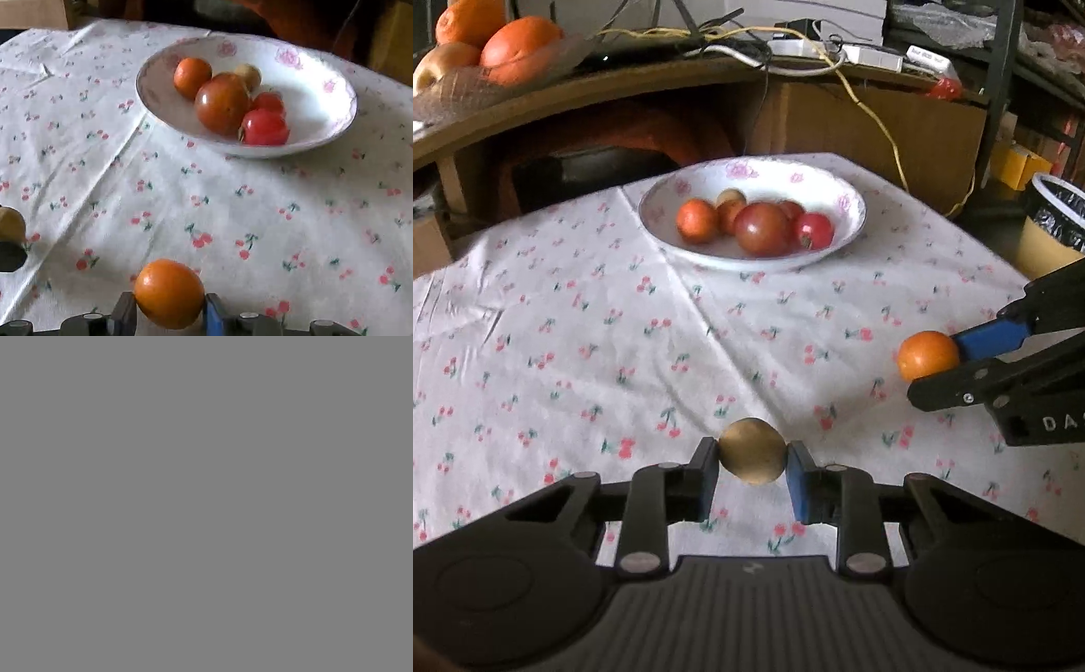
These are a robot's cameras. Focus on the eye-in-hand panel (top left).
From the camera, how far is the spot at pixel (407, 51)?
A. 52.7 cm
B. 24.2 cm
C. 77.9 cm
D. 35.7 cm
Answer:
D. 35.7 cm
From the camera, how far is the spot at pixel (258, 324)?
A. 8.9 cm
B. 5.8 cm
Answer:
A. 8.9 cm
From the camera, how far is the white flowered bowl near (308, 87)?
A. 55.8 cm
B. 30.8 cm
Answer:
B. 30.8 cm
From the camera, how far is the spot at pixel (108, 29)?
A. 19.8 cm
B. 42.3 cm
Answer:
B. 42.3 cm
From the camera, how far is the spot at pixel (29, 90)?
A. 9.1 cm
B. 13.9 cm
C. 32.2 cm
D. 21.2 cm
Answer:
C. 32.2 cm
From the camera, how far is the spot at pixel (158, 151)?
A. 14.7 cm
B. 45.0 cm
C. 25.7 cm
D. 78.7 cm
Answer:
C. 25.7 cm
